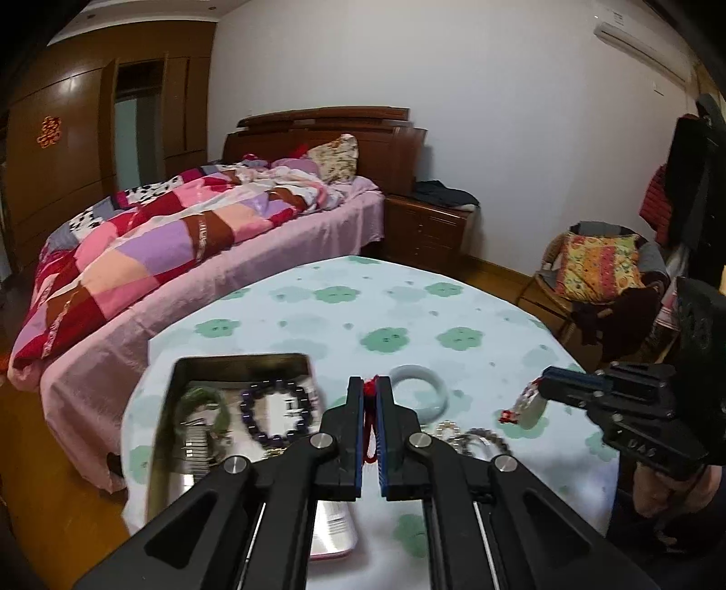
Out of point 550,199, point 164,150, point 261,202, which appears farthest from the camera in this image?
point 164,150

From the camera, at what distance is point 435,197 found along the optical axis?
1576mm

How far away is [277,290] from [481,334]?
320mm

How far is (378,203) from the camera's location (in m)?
1.59

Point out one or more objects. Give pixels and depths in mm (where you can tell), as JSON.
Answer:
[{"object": "pink tin box", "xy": [236, 408], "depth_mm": 255}, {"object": "bed", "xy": [181, 245], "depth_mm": 735}, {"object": "watch", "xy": [193, 446], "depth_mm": 174}, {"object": "round table", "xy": [408, 317], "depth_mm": 404}, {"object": "cushion", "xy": [595, 268], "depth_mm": 846}, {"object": "red cord bracelet", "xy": [370, 419]}]

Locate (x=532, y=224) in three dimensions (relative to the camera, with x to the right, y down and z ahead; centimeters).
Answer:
(111.6, -59.6, 157.5)

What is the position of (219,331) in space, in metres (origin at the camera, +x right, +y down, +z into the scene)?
(-0.198, 0.026, 0.342)

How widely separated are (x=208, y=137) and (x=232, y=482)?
12.560 feet

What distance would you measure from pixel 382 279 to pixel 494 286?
1547 millimetres

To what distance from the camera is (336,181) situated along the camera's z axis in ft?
5.17

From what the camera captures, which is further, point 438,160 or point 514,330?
point 438,160

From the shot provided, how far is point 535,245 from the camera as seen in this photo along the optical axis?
1631 mm

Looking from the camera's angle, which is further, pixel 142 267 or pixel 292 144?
pixel 292 144

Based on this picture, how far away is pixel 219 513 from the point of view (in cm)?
4.6

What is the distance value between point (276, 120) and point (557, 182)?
2254mm

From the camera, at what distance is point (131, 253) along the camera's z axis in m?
0.61

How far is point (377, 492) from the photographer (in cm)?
20.4

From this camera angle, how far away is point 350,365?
32.8 centimetres
